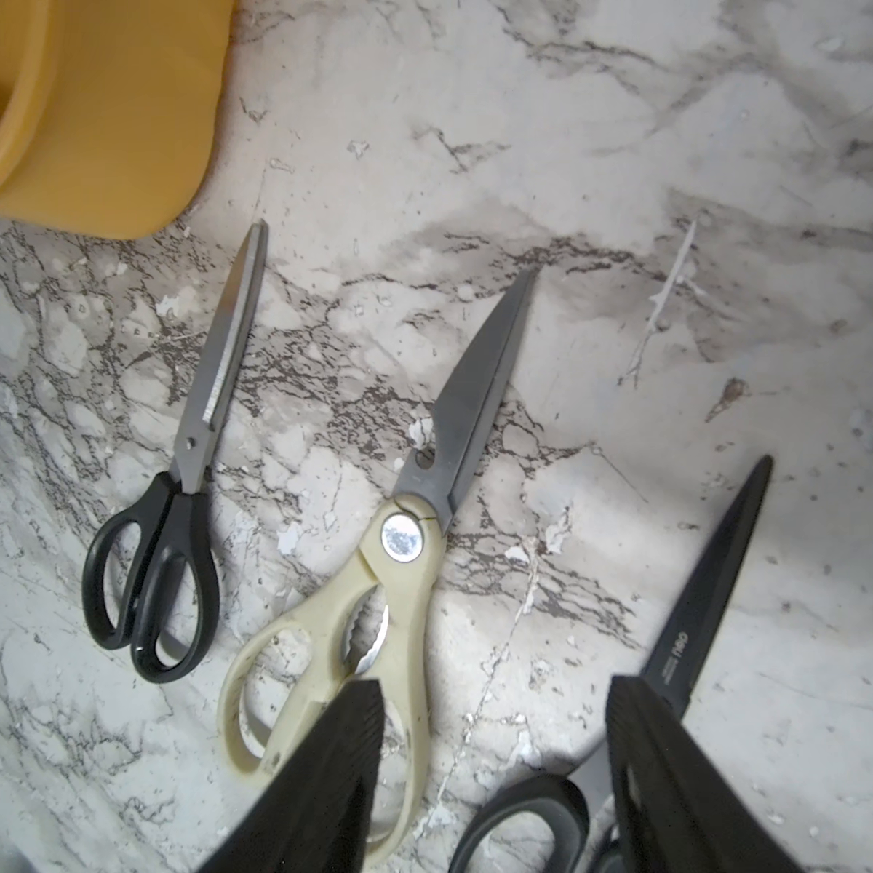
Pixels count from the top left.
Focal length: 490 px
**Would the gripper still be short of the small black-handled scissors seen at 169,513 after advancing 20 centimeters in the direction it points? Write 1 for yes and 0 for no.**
0

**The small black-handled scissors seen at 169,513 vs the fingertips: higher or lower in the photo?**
Higher.

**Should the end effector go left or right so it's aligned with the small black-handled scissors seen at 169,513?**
Left.

